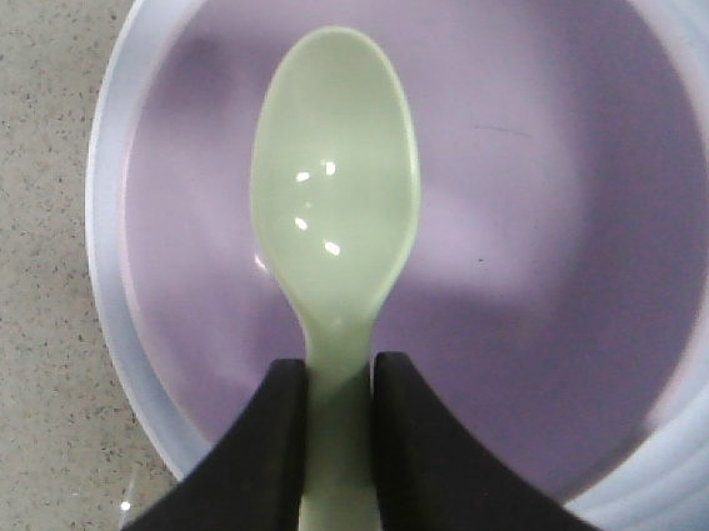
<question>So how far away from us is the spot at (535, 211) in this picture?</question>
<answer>16.8cm</answer>
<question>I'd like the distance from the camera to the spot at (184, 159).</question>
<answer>19.6cm</answer>
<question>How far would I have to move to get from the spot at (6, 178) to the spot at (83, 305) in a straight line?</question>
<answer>6.9cm</answer>
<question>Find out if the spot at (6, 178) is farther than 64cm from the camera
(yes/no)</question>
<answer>No</answer>
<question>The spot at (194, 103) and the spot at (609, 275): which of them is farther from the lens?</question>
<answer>The spot at (194, 103)</answer>
